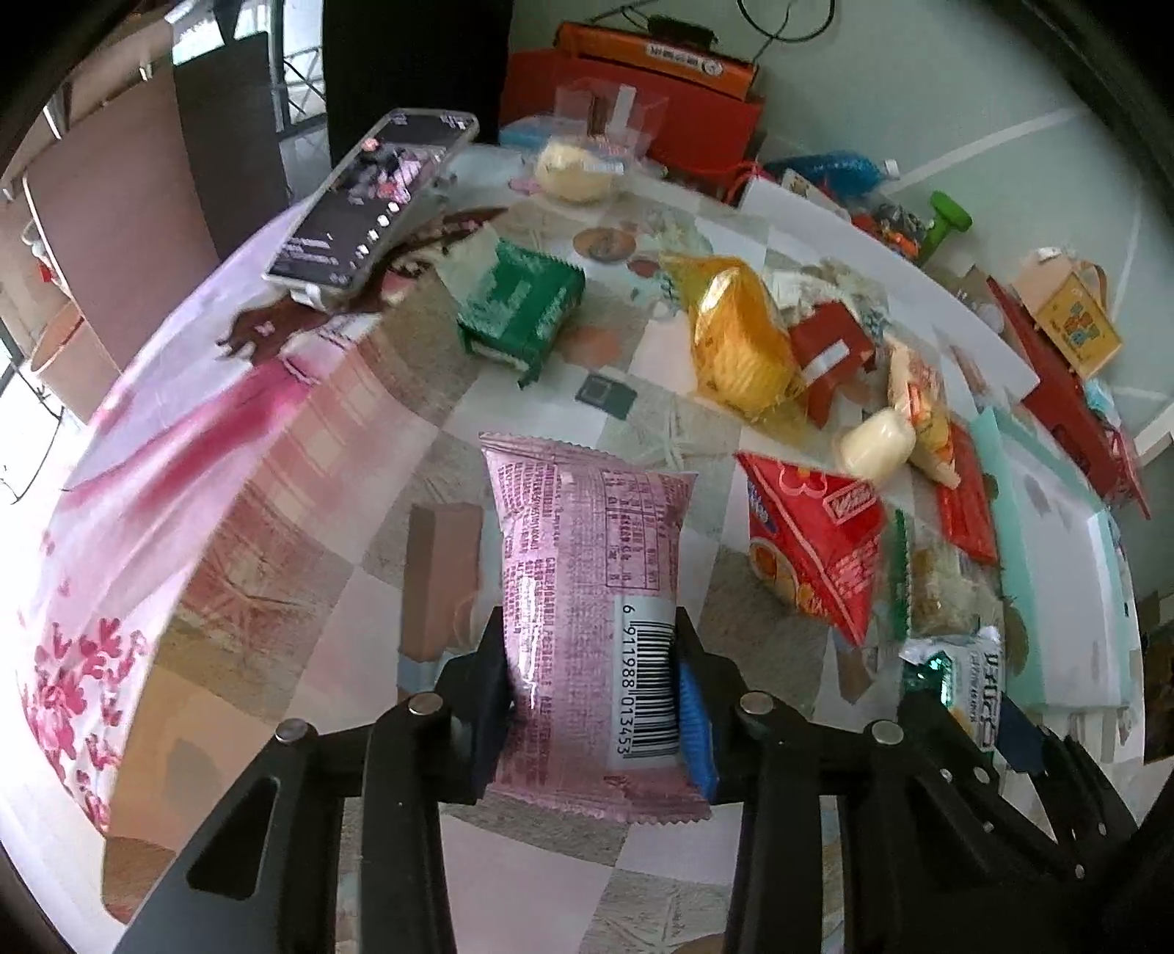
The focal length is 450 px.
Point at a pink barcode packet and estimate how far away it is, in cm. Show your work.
Location: (588, 588)
Endpoints: (504, 631), (675, 624)
Apparent size = sqrt((675 - 504)**2 + (631 - 624)**2) = 171 px
True size ~ 4.0 cm
Depth = focal length * true size / apparent size = 450 * 4.0 / 171 = 10.5 cm
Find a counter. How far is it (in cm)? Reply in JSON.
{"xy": [353, 456], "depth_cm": 15.4}
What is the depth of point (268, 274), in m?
0.194
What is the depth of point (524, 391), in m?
0.196
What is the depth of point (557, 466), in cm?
11.9
